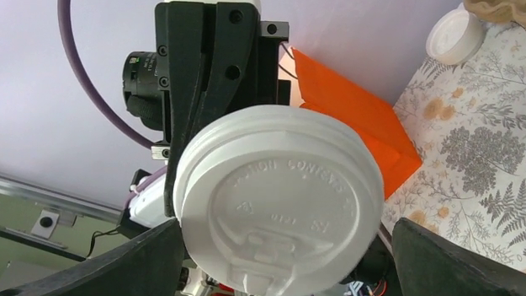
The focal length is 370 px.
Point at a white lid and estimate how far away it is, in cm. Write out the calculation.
Position in the image: (277, 195)
Endpoints: (175, 184), (379, 218)
Apparent span = sqrt((379 - 175)^2 + (218 - 184)^2) = 207 px
Actual span: about 7.8 cm
Distance from the camera = focal length * actual span / apparent span = 370 * 7.8 / 207 = 13.9 cm
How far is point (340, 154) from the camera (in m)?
0.12
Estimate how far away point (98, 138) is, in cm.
75.0
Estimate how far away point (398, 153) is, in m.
0.64
